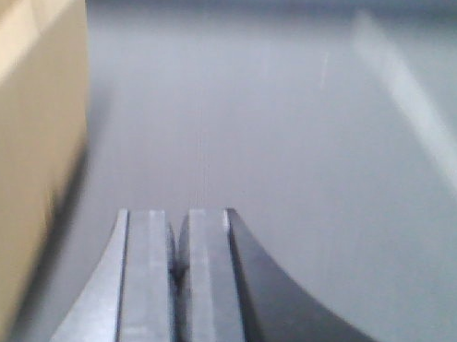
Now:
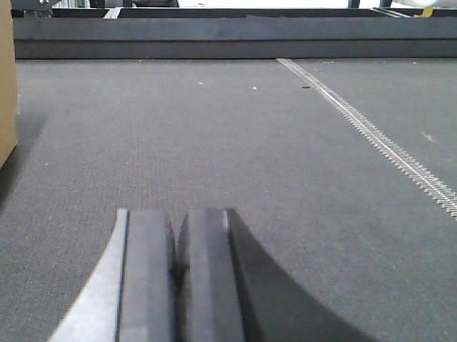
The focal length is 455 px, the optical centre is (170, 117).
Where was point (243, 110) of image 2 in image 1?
[309, 96]
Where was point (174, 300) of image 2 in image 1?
on the gripper
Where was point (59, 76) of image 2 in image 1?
[124, 36]
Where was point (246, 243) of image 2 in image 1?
on the gripper
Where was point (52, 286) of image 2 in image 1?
hidden
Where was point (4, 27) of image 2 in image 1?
[77, 25]
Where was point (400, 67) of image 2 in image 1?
out of view
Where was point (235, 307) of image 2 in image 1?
on the gripper
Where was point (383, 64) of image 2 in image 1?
out of view
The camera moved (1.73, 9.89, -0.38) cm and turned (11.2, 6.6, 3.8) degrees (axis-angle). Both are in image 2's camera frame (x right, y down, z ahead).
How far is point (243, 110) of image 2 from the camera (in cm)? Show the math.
In image 1: (309, 96)
Lens distortion: small
Without the rotation = (309, 96) rotated by (-11.2, -6.6, -3.8) degrees = (255, 178)
Shift in y = 178 - 110 = 68 px
Pixels from centre = 178 - 117 = 61 px
Depth = (focal length * move down - pixels from centre * move ahead) / shift = (455 * 9.89 - 61 * (-0.38)) / 68 = (4499.95 - (-23.18)) / 68 = 4523.13 / 68 = 66.5 cm
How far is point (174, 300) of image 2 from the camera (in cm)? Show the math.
In image 1: it moves with the camera, so can't triangulate
Depth by eye ~ 8.2 cm
